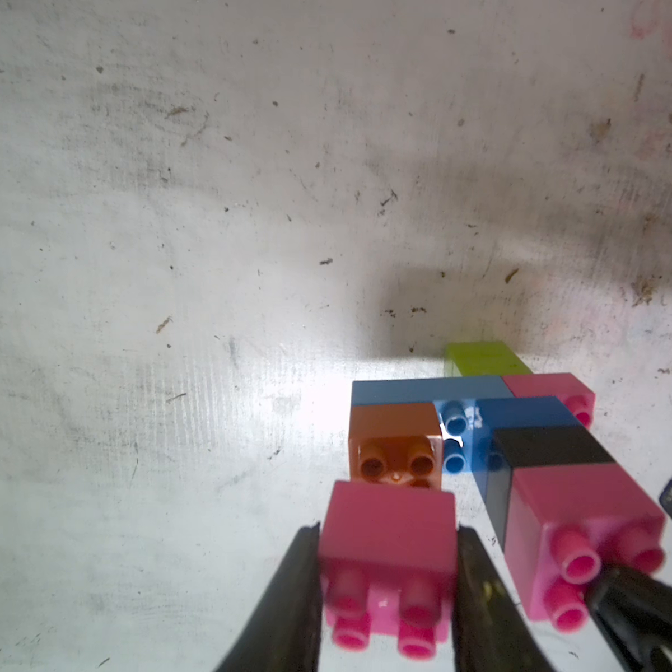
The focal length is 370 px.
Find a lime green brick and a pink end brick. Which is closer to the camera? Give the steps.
Lime green brick: pixel (487, 358), depth ~ 18.1 cm
Pink end brick: pixel (386, 547), depth ~ 8.9 cm
Depths: 8.9 < 18.1
Closer to the camera: pink end brick
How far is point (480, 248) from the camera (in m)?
0.182
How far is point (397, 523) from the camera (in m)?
0.093
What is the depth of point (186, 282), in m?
0.178
